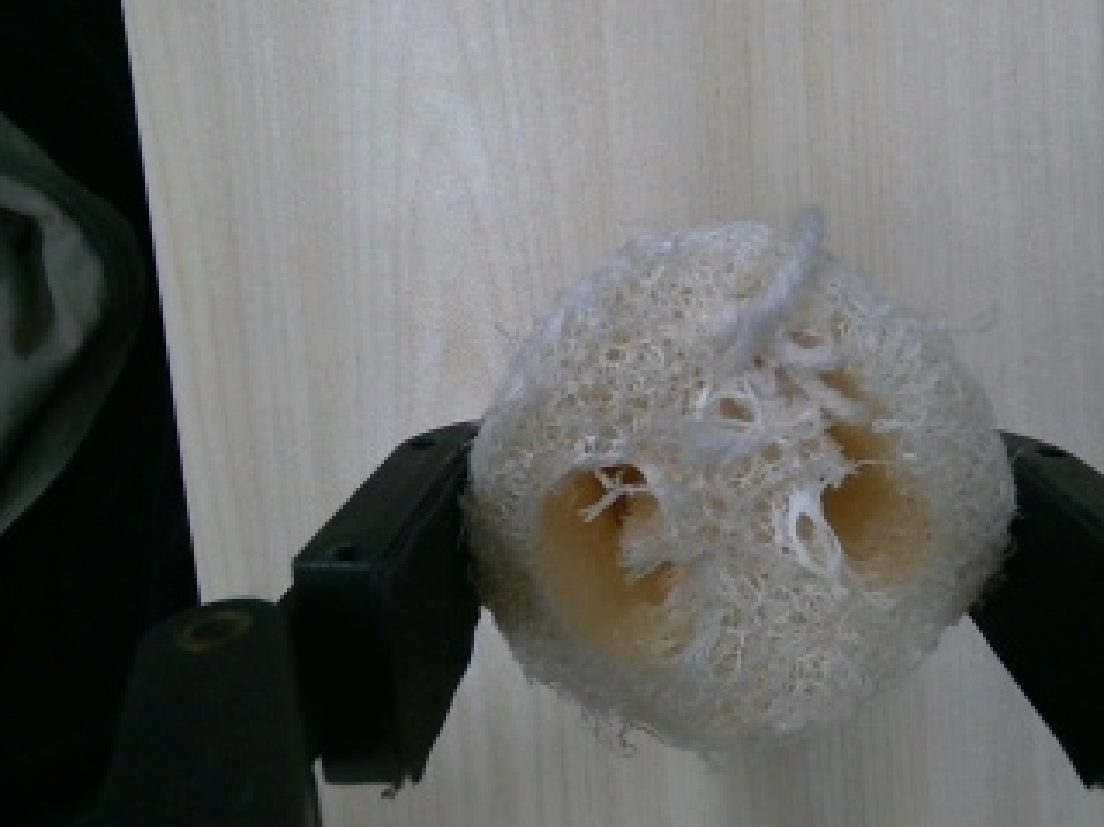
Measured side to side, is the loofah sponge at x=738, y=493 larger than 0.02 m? yes
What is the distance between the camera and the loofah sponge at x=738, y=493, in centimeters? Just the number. 6.9
